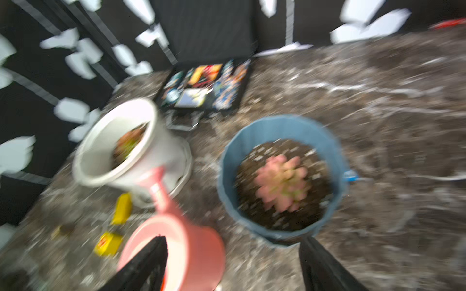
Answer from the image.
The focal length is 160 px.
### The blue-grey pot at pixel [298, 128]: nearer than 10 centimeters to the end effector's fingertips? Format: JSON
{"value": false}

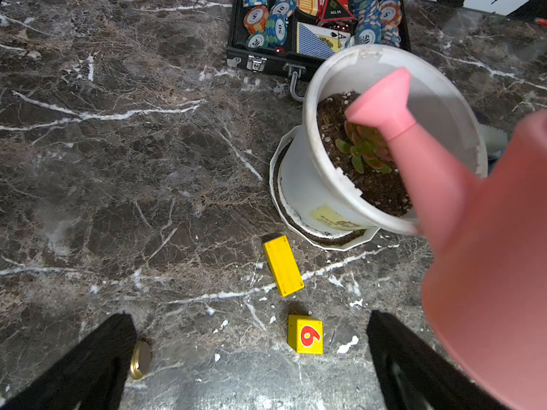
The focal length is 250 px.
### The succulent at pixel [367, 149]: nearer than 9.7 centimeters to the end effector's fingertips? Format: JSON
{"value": false}

